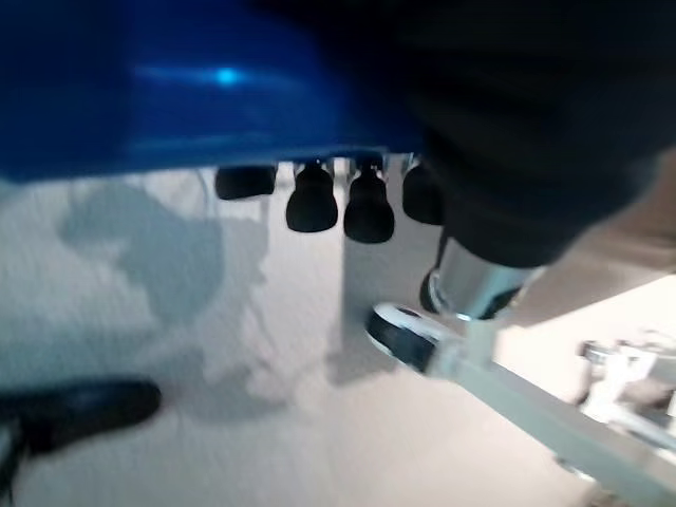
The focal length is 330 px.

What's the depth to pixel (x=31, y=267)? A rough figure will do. around 30 cm
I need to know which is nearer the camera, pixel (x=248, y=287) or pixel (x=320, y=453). pixel (x=248, y=287)
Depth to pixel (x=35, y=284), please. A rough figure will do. around 31 cm
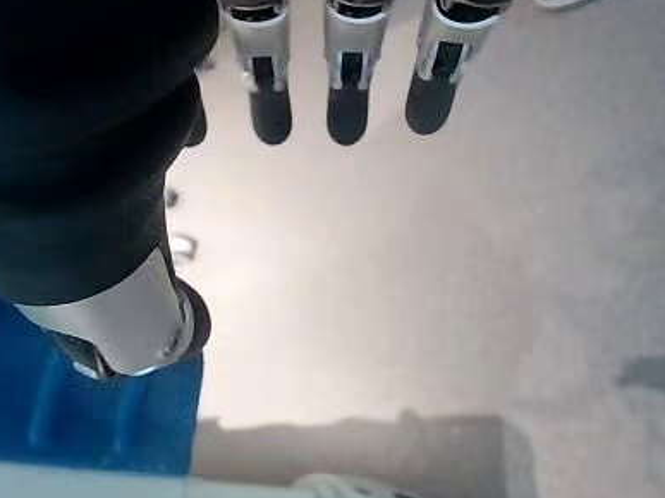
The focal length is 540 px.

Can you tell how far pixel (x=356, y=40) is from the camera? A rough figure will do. around 14 cm
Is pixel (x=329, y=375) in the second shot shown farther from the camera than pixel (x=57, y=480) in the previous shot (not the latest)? yes
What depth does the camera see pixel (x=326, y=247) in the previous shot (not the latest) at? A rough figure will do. around 45 cm
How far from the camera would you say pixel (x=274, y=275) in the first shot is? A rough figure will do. around 43 cm
